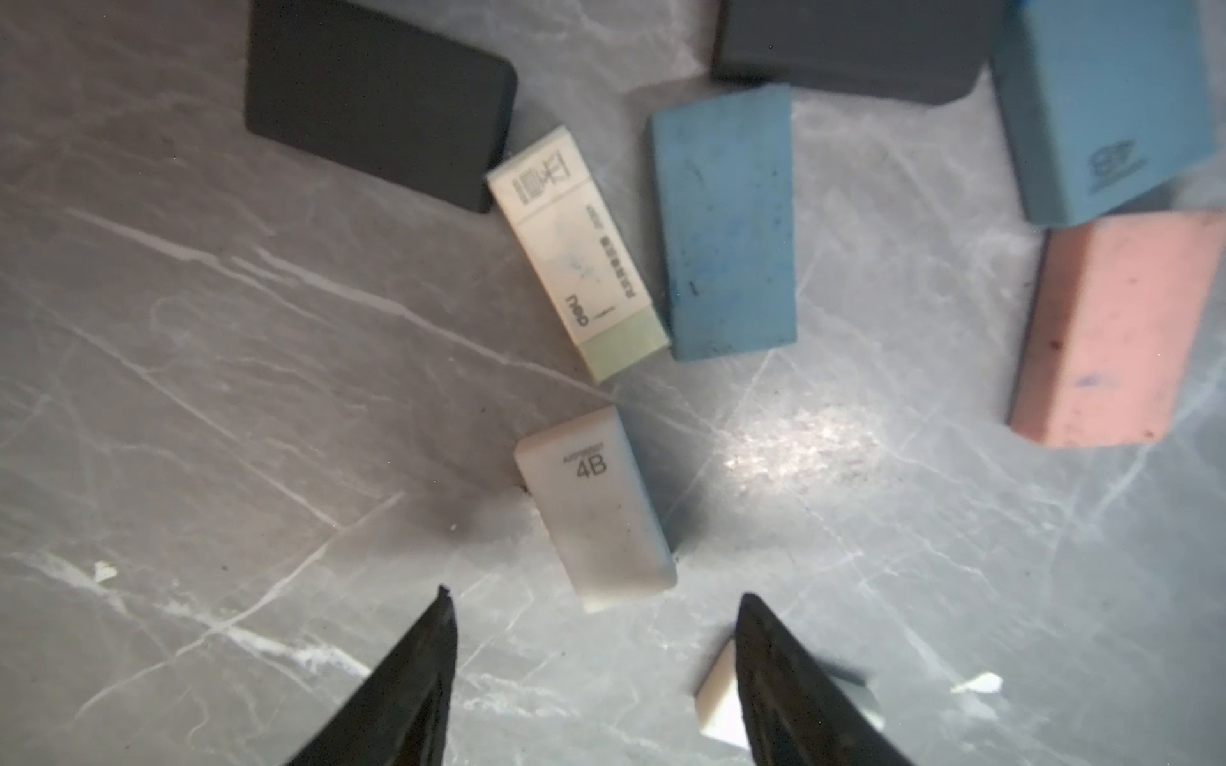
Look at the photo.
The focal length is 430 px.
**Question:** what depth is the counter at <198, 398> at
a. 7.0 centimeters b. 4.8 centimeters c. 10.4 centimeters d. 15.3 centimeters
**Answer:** c

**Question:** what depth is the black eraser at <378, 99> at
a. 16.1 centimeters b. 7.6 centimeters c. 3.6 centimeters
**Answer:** b

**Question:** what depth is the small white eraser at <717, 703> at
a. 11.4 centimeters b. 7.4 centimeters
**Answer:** a

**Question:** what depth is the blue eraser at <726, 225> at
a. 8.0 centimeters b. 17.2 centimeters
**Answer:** a

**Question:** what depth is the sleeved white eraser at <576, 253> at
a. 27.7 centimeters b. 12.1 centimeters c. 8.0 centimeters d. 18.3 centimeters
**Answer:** c

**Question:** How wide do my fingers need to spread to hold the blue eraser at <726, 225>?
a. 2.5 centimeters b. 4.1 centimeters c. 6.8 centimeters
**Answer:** a

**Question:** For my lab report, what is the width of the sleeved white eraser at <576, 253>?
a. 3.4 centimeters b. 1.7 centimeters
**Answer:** b

